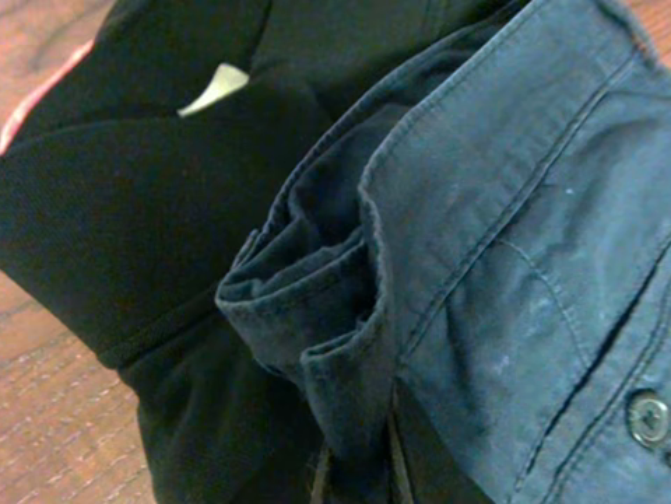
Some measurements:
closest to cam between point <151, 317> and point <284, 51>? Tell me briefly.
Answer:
Point <151, 317> is closest.
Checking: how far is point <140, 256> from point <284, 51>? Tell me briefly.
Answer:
About 10.0 centimetres.
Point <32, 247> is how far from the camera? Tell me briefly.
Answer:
Somewhere near 14.4 centimetres.
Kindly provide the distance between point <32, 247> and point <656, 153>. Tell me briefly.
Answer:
approx 21.8 centimetres
